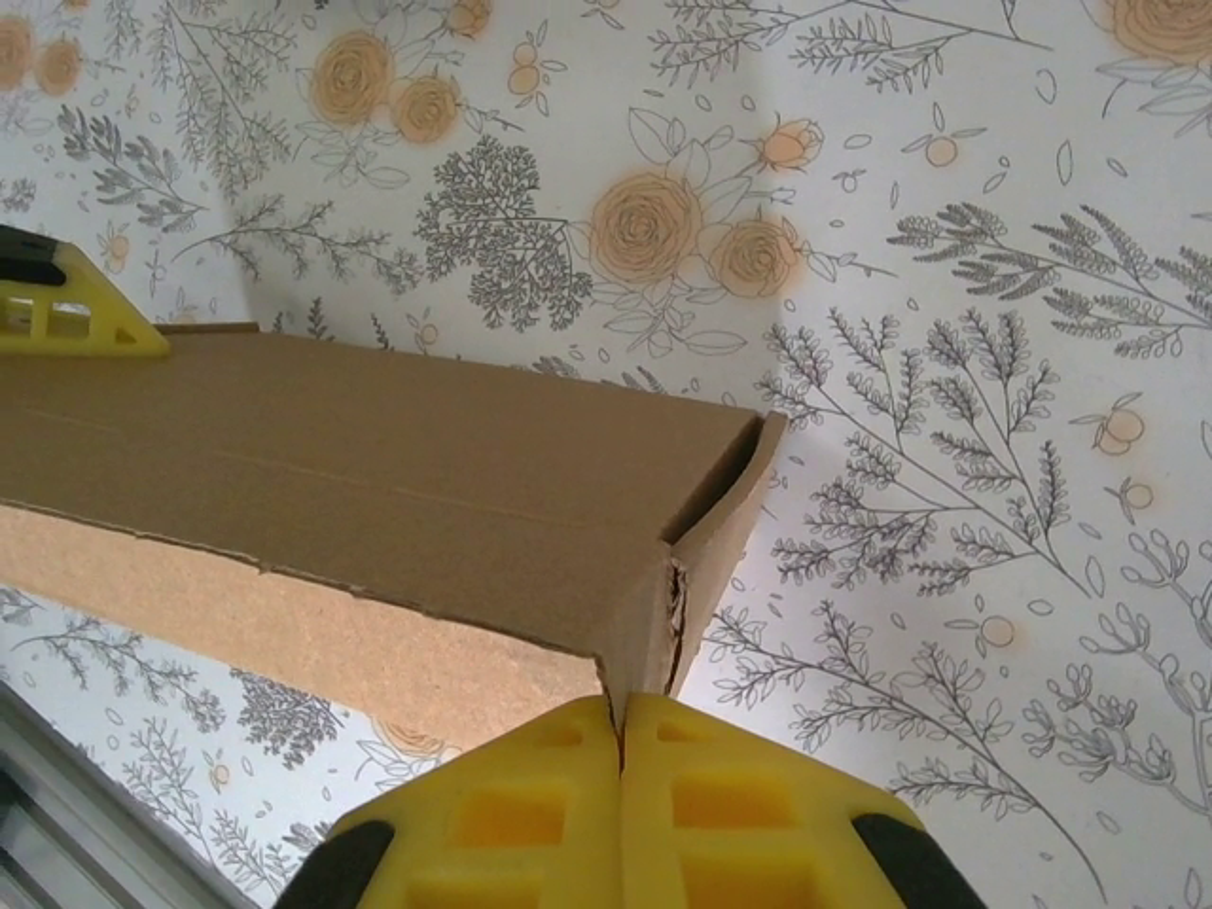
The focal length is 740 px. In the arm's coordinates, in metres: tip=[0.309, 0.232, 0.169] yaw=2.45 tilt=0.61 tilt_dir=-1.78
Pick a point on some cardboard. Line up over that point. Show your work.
Cardboard: at (447, 548)
Where the gripper would land: (765, 605)
Gap right in the picture: about -0.028 m
Gap up in the picture: about 0.023 m
Picture right, in the arm's axes = (cos(yaw), sin(yaw)) = (cos(2.45), sin(2.45)) = (-0.770, 0.638)
Picture up, in the arm's axes = (-sin(yaw), cos(yaw)) = (-0.638, -0.770)
Move = gap right * picture right + gap up * picture up = -0.028 * (-0.770, 0.638) + 0.023 * (-0.638, -0.770) = (0.007, -0.036) m
New position = tip + move = (0.309, 0.232) + (0.007, -0.036) = (0.316, 0.196) m
Distance to move = sqrt(0.007^2 + (-0.036)^2) = 0.037 m
Lined up before the move (within 0.02 m)? 0.037 >= 0.02, so no
